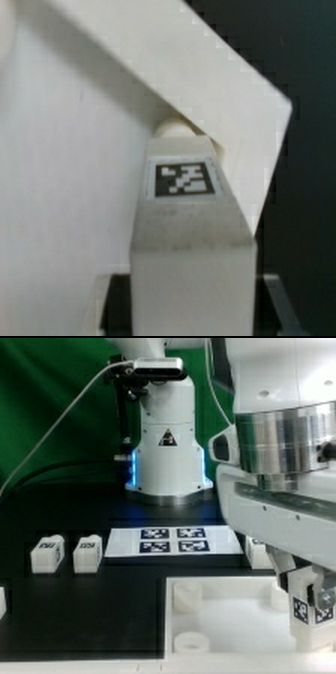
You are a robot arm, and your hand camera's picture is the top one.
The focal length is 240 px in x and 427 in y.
For this image, determine the depth of the spot at pixel (44,71). Report lengths in m. A rough figure will do. Approximately 0.13 m
For this image, determine the depth of the spot at pixel (53,44). Report lengths in m. A rough figure will do. Approximately 0.13 m
For this image, determine the depth of the spot at pixel (299,32). Report lengths in m. A rough figure will do. Approximately 0.15 m
For this image, determine the depth of the spot at pixel (240,110). Report lengths in m. A rough figure will do. Approximately 0.12 m
For this image, determine the depth of the spot at pixel (96,177). Report lengths in m. A rough figure will do. Approximately 0.14 m
For this image, determine the depth of the spot at pixel (228,302). Report lengths in m. A rough figure will do. Approximately 0.07 m
Tell me the distance from the viewpoint to the spot at pixel (204,14). Report lengths in m. A rough figure will do. Approximately 0.14 m
Estimate how far the spot at pixel (44,71) lies from the spot at pixel (299,32) in the physical scene. Report lengths in m. A rough figure will do. Approximately 0.15 m
